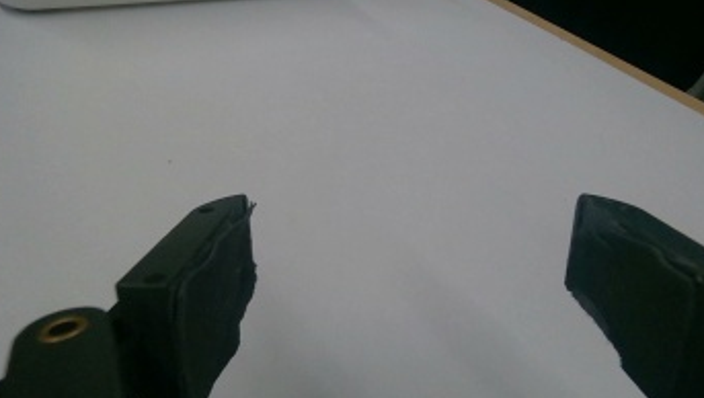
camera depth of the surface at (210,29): 11.7 inches.
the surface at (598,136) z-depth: 11.7 inches.
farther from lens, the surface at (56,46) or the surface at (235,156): The surface at (56,46).
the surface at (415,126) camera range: 10.3 inches.
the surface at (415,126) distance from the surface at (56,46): 8.1 inches.
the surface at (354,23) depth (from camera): 13.8 inches.
